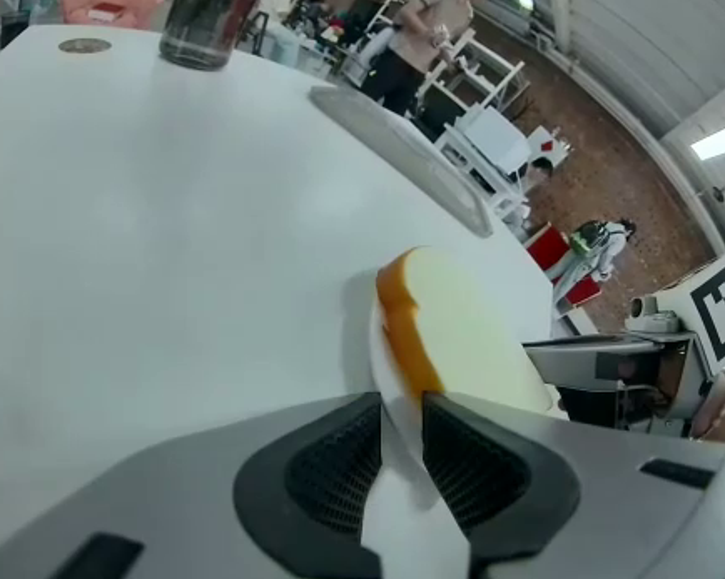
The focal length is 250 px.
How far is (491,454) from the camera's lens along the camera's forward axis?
62 mm

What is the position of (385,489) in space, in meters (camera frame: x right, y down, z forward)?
(0.007, 0.091, 0.099)

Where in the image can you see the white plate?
(418, 571)

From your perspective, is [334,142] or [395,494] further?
[334,142]

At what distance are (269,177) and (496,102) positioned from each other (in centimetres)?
418.1

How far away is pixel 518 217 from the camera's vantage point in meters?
2.31

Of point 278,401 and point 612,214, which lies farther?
point 612,214

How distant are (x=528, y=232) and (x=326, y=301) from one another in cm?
410.7

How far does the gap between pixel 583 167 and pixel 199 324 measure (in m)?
4.27

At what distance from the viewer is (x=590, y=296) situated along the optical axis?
264.0 cm

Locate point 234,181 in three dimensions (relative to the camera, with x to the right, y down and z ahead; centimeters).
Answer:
(-8.6, -7.0, 15.3)

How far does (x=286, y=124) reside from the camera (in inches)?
9.07

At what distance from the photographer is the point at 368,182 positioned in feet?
0.83

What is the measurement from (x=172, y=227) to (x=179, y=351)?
64mm

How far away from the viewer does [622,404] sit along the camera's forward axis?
12.4 centimetres

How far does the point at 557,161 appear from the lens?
2.36 metres

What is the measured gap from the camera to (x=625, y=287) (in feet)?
8.17

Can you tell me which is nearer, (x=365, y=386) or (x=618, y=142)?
(x=365, y=386)
